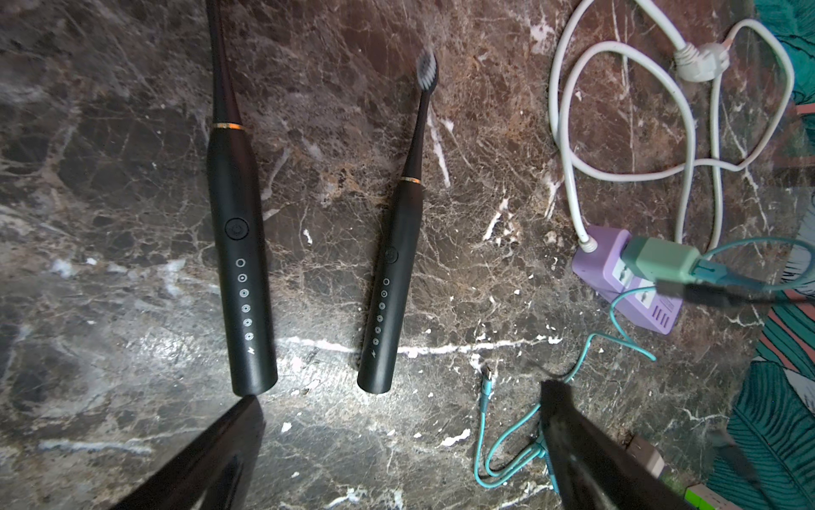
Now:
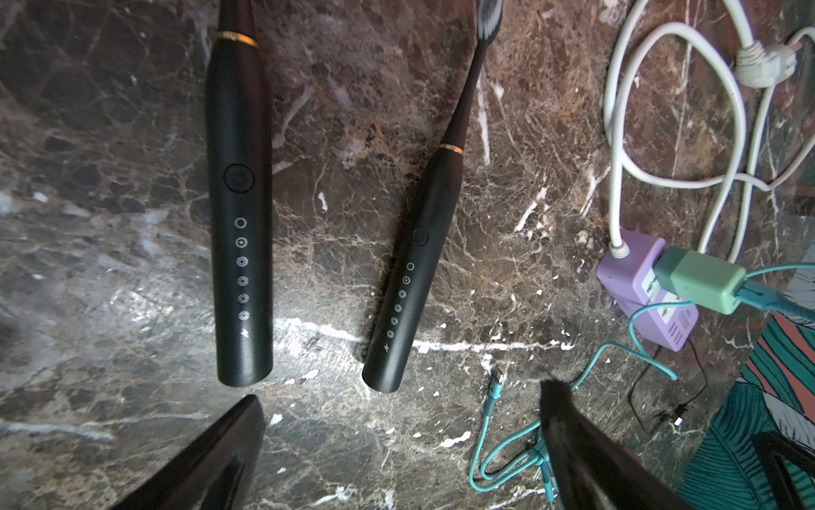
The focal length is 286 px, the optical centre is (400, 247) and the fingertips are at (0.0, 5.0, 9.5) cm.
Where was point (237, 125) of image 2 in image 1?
[231, 189]
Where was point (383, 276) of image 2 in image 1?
[366, 293]
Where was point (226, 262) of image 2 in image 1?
[232, 295]
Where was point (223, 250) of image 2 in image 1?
[229, 286]
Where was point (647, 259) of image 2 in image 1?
[613, 250]
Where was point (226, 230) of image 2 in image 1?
[230, 270]
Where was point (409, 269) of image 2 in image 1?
[385, 284]
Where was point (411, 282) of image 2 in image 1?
[388, 295]
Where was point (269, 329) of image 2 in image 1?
[272, 347]
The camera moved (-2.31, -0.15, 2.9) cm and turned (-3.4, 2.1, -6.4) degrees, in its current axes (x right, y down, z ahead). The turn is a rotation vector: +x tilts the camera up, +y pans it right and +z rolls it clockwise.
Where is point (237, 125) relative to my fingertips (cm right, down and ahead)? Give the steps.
Match in image 1: (231, 189)
Lens distortion: small, but non-square pixels can throw off triangulation
Depth ≈ 10.8 cm
Right of the camera ≈ -6.2 cm
Down from the camera ≈ -4.3 cm
From the fingertips = (right, down, depth) - fingertips = (-6.2, -4.3, 10.8) - (0.0, 5.0, 9.5) = (-6.2, -9.3, 1.3) cm
Between the fingers? no
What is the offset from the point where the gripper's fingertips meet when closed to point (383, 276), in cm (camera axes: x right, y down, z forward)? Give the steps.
Match in image 1: (366, 293)
Lens distortion: small
Corrected for the turn = (366, 293) rotated by (3.4, -2.1, 6.4) degrees = (352, 271)
Disparity in x = 352 - 383 = -31 px
Pixels from centre = 352 - 400 = -48 px
Depth = (focal length · move right - pixels from centre · move ahead) / disparity = (286 · (-2.31) - (-48) · 2.9) / (-31) = (-660.66 - (-139.2)) / (-31) = -521.46 / (-31) = 16.8 cm
Right of the camera = (x - centre x) · depth / focal length = (383 - 400) · 16.8 / 286 = -1.0 cm
Down from the camera = (y - centre y) · depth / focal length = (276 - 247) · 16.8 / 286 = 1.7 cm
From the fingertips = (right, down, depth) - fingertips = (-1.0, 1.7, 16.8) - (0.0, 5.0, 9.5) = (-1.0, -3.3, 7.3) cm
Between the fingers? no
